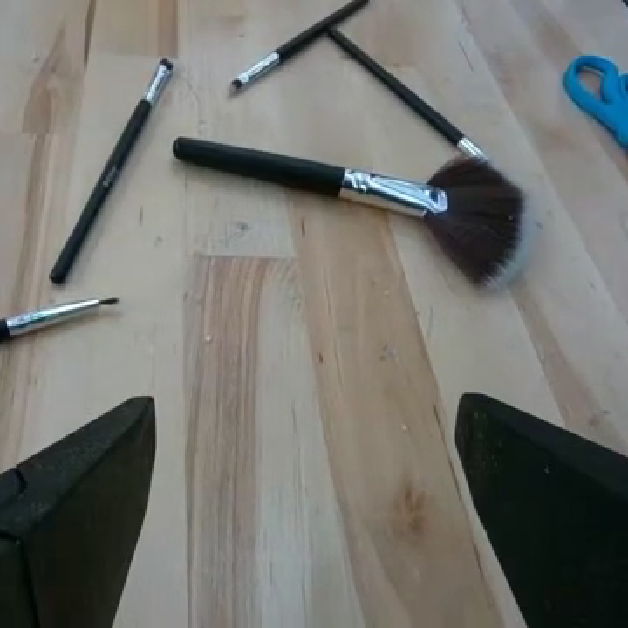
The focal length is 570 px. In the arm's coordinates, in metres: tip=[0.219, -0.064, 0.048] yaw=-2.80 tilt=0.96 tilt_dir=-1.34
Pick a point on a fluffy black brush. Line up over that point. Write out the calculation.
Fluffy black brush: pixel (487, 213)
Where the gripper would land: (260, 508)
Error right in the image ≈ 0.091 m
Error up in the image ≈ 0.117 m
Image right, in the arm's axes = (cos(yaw), sin(yaw)) = (cos(-2.80), sin(-2.80)) = (-0.942, -0.335)
Image up, in the arm's axes = (-sin(yaw), cos(yaw)) = (0.335, -0.942)
Move = error right * image right + error up * image up = 0.091 * (-0.942, -0.335) + 0.117 * (0.335, -0.942) = (-0.047, -0.141) m
Target = tip + move = (0.219, -0.064) + (-0.047, -0.141) = (0.172, -0.205) m
Distance to move = sqrt((-0.047)^2 + (-0.141)^2) = 0.149 m
Lined up to begin with (within 0.02 m)? 0.149 >= 0.02, so no
